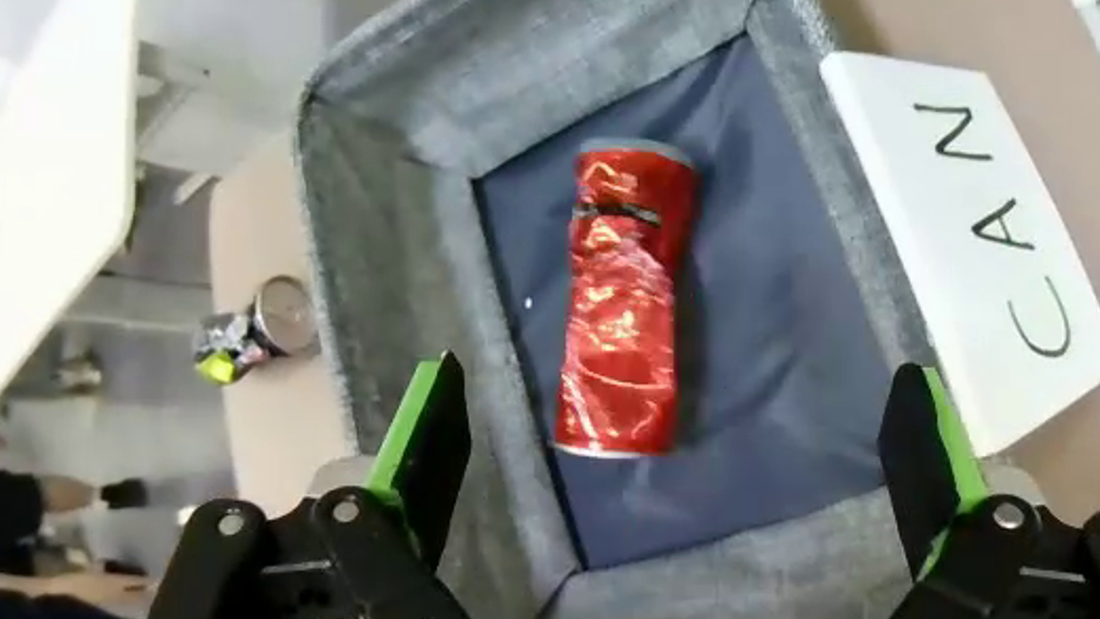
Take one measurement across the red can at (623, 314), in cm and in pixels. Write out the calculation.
Actual size ≈ 14.1 cm
Edges: (611, 456), (638, 147)
Size in the image = √((638 - 611)² + (456 - 147)²) = 310 px
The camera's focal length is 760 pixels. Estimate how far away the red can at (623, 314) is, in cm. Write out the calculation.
Distance from the camera = focal length × actual size / size in the image = 760 × 14.1 / 310 = 34.6 cm
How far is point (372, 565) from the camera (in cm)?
8.5
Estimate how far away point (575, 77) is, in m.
0.398
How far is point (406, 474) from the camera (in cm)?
10.6
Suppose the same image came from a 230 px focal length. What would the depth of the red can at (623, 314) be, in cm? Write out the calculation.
Distance from the camera = focal length × actual size / size in the image = 230 × 14.1 / 310 = 10.5 cm
